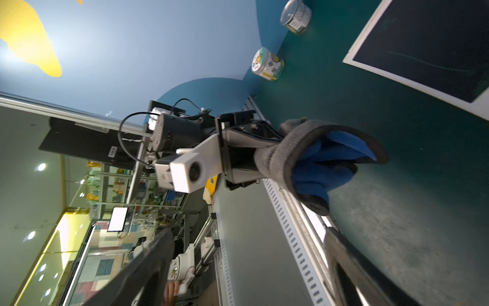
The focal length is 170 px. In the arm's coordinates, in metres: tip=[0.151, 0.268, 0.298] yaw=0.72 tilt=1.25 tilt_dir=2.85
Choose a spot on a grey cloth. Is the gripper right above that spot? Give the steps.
Grey cloth: pixel (275, 158)
Where the gripper would land: (427, 240)
Error right in the image ≈ -0.017 m
Error up in the image ≈ 0.061 m
Image right, in the arm's axes = (cos(yaw), sin(yaw)) = (cos(0.72), sin(0.72)) = (0.752, 0.659)
Image up, in the arm's axes = (-sin(yaw), cos(yaw)) = (-0.659, 0.752)
Move = error right · image right + error up · image up = -0.017 · (0.752, 0.659) + 0.061 · (-0.659, 0.752) = (-0.053, 0.035) m
Target = tip + move = (0.151, 0.268) + (-0.053, 0.035) = (0.098, 0.303) m
Length of the move = √((-0.053)² + 0.035²) = 0.064 m
Lined up (within 0.02 m)? 0.064 ≥ 0.02, so no
